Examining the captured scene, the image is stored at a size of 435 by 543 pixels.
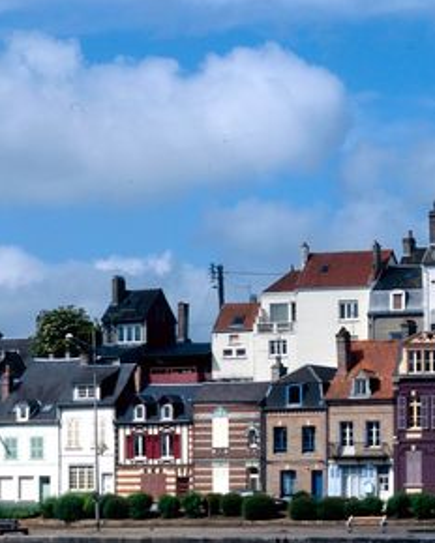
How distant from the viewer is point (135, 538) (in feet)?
228

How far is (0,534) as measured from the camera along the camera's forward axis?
77.2m

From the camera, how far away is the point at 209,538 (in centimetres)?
6858

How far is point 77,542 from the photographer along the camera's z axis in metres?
70.4
